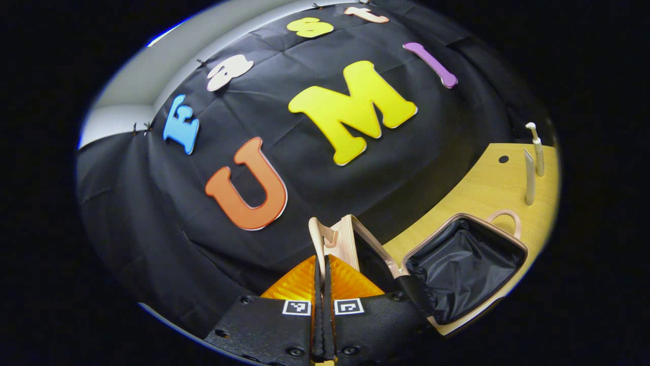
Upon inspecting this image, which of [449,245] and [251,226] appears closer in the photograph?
[449,245]

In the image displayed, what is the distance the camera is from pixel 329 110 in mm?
425

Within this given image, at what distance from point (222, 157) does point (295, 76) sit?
0.40m

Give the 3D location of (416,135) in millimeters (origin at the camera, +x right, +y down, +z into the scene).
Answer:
(284, -173, 416)

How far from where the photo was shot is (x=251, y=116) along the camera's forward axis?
0.45 m

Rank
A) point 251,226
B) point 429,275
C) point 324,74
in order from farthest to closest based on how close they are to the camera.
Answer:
point 251,226
point 324,74
point 429,275

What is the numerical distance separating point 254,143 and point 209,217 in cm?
36.8

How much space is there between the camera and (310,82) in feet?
1.36

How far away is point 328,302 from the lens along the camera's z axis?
6.8 cm

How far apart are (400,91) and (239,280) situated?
39.45 inches

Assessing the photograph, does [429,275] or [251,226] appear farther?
[251,226]

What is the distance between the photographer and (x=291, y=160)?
0.46 meters

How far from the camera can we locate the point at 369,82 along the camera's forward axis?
39.7 cm

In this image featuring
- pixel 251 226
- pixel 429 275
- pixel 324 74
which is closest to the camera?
pixel 429 275

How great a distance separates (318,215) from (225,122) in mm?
489

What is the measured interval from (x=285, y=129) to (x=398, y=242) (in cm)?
53.3

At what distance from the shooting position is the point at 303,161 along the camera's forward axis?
0.46m

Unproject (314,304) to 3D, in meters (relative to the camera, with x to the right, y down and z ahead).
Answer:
(-0.005, 0.075, 0.066)

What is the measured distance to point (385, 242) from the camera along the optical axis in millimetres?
486

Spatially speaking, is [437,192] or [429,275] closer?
[429,275]

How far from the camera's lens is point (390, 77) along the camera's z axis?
387mm

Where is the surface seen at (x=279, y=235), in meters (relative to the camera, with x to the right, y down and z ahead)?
(-0.149, 0.192, 0.500)

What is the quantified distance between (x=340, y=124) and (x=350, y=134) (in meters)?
0.04
